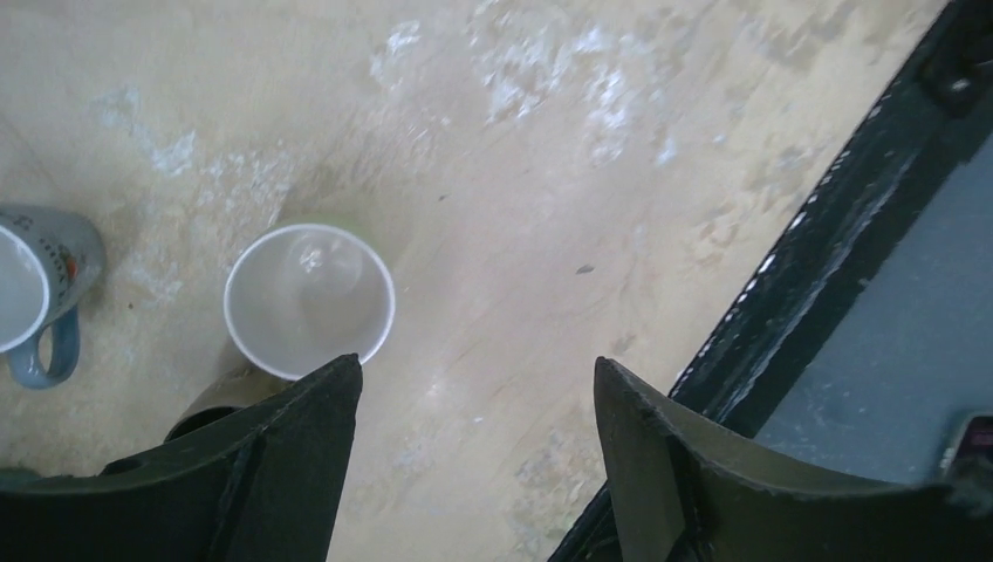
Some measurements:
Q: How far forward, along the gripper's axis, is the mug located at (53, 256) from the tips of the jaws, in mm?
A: 87 mm in the pointing direction.
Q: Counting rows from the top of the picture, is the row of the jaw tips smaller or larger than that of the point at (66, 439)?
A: The row number is smaller for the jaw tips.
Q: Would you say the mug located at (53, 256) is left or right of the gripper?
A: Easy: left.
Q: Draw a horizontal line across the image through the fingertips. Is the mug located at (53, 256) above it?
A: Yes.
